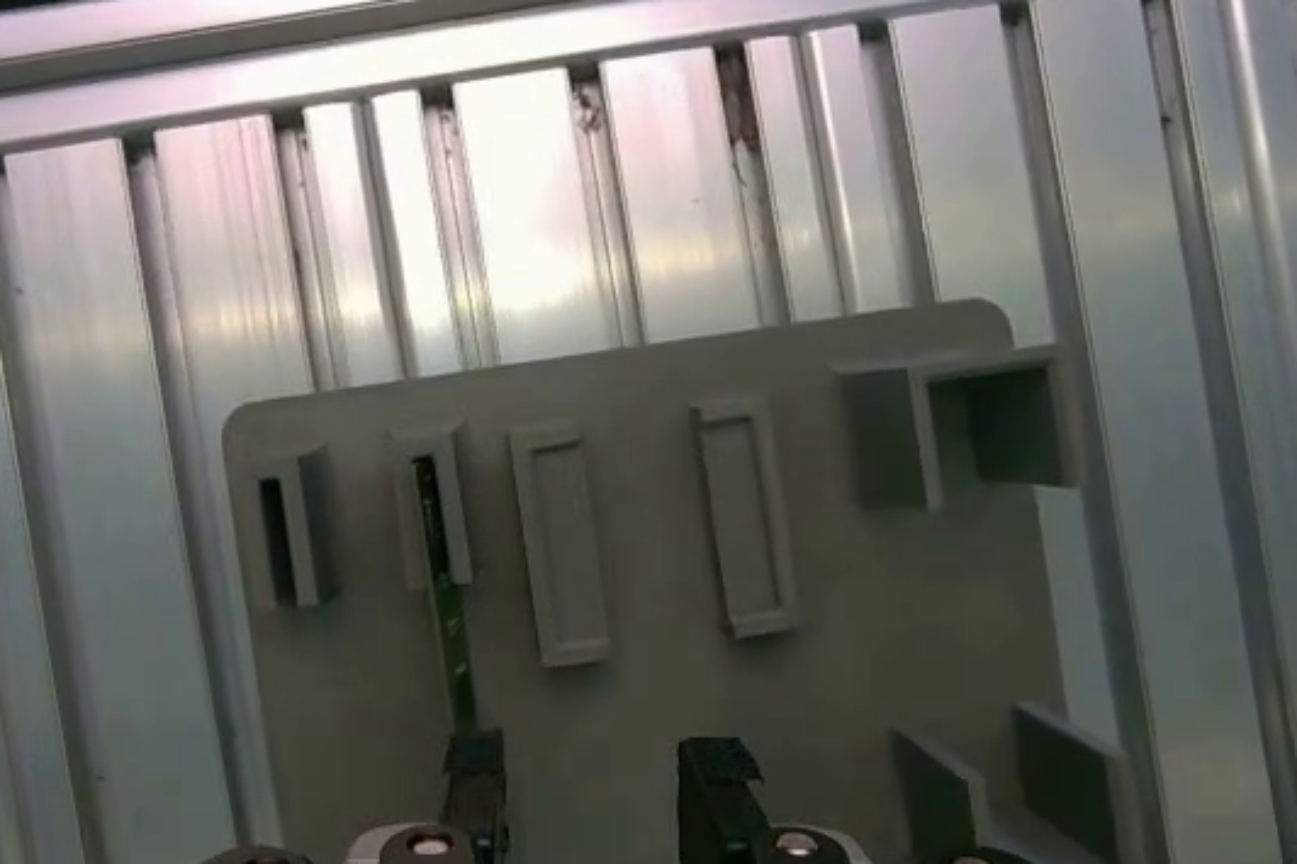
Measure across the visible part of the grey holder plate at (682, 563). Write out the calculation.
Real size ≈ 20.5 cm
Edges: (265, 715), (1048, 602)
Size in pixels = sqrt((1048 - 265)^2 + (715 - 602)^2) = 791 px
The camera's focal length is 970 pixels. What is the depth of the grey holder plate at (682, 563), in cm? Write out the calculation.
Depth = focal length * real size / size in pixels = 970 * 20.5 / 791 = 25.1 cm
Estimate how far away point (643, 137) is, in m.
0.26
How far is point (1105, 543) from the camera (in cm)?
25.9
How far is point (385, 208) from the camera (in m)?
0.26
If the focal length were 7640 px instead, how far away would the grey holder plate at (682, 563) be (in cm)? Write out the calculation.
Depth = focal length * real size / size in pixels = 7640 * 20.5 / 791 = 198.0 cm
